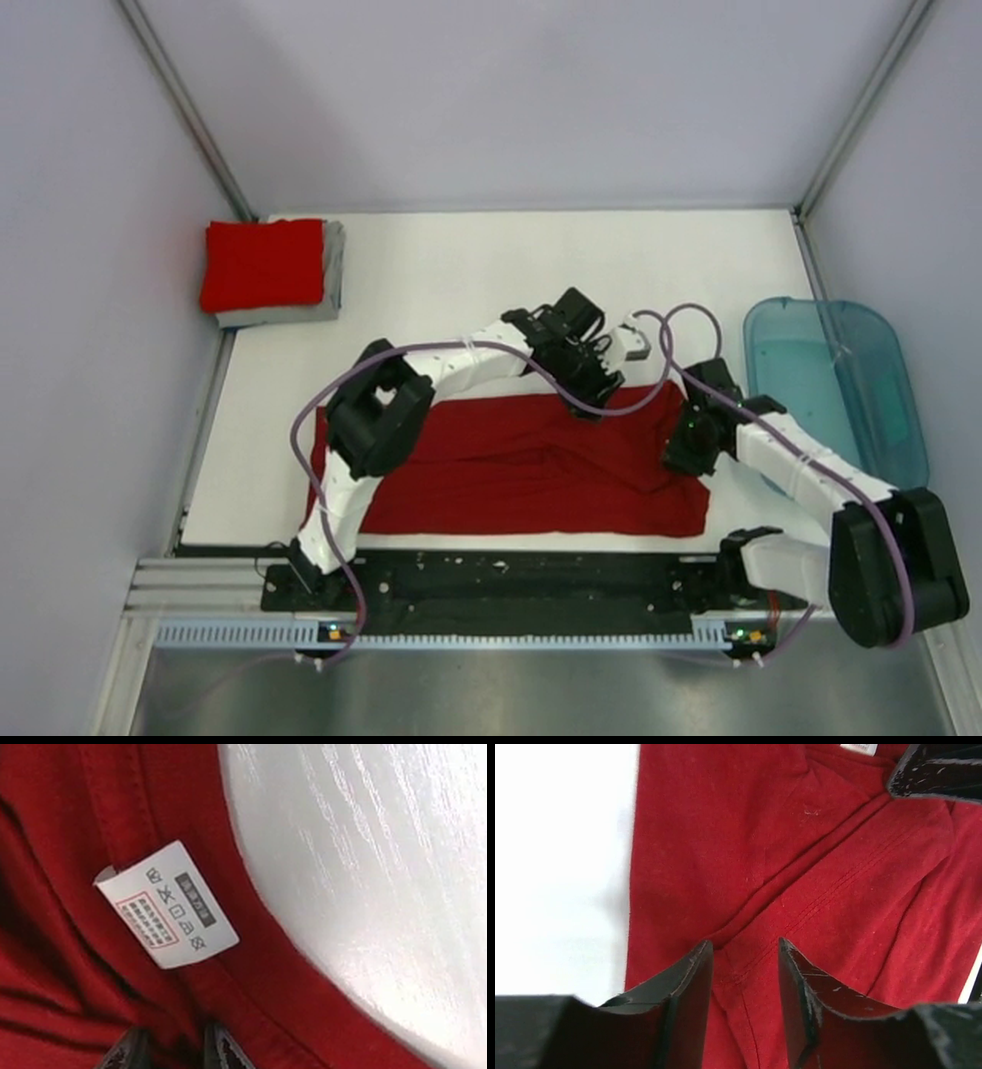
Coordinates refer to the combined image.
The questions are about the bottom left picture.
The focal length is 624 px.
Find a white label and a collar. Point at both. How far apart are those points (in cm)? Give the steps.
White label: pixel (168, 903), depth ≈ 12.3 cm
Collar: pixel (173, 1041), depth ≈ 14.6 cm
Gap in the image plane ≈ 3.0 cm
Depth gap = 14.6 − 12.3 = 2.3 cm
Straight-line distance = √(gap in the image plane² + depth gap²) = √(3.0² + 2.3²) = 3.8 cm
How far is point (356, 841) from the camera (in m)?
0.119
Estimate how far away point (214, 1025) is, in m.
0.140
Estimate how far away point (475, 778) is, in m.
0.108
